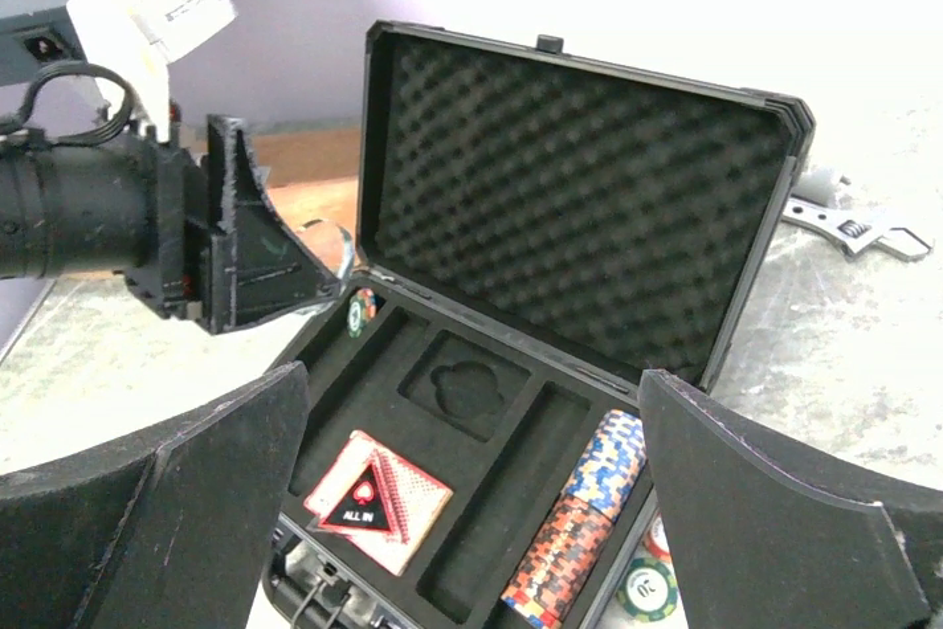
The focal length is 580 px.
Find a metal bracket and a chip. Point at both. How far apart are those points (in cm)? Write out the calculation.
Metal bracket: pixel (854, 235), depth ≈ 49.0 cm
Chip: pixel (612, 460), depth ≈ 37.9 cm
Gap across the image ≈ 28.4 cm
Depth gap = 49.0 − 37.9 = 11.1 cm
Distance = √(gap across the image² + depth gap²) = √(28.4² + 11.1²) = 30.5 cm
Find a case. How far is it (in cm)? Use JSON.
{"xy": [578, 179], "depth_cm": 41.5}
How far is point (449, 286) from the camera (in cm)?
50.8
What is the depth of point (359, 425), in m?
0.451
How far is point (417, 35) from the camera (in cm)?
43.7
